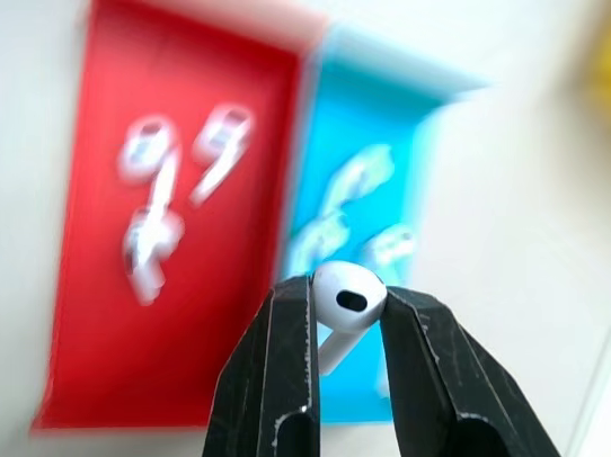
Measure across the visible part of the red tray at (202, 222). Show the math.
Real span ~ 7.9 cm
Opposite edges: (68, 204), (278, 233)
Span in the image = sqrt((278 - 68)**2 + (233 - 204)**2) = 212 px
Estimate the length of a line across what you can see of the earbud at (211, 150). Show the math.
Real span ~ 1.9 cm
Opposite edges: (195, 141), (234, 165)
Span in the image = sqrt((234 - 195)**2 + (165 - 141)**2) = 46 px
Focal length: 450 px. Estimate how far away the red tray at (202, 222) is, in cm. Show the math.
Depth = focal length * real span / span in the image = 450 * 7.9 / 212 = 16.8 cm
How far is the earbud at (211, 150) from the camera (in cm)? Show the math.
Depth = focal length * real span / span in the image = 450 * 1.9 / 46 = 18.6 cm
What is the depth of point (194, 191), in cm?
18.1
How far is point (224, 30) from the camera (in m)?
0.166
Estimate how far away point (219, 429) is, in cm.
6.1
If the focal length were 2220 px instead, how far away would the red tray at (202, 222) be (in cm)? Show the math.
Depth = focal length * real span / span in the image = 2220 * 7.9 / 212 = 82.7 cm
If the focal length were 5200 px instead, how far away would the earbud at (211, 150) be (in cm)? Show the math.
Depth = focal length * real span / span in the image = 5200 * 1.9 / 46 = 214.8 cm
